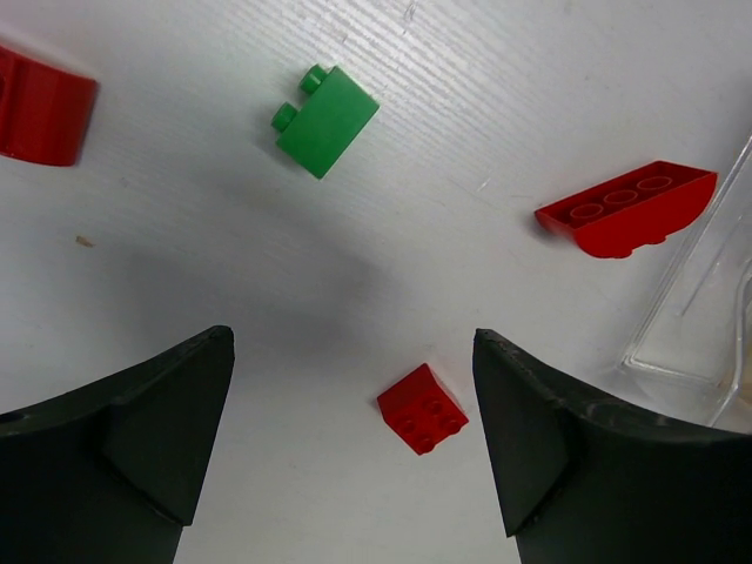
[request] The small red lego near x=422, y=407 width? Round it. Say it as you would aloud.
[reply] Three centimetres
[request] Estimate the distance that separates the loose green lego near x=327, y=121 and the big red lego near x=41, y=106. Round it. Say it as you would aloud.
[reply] Nine centimetres
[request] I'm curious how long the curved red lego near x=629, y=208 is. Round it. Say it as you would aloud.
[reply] Six centimetres
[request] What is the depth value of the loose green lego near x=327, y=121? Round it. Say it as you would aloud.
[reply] Fifteen centimetres
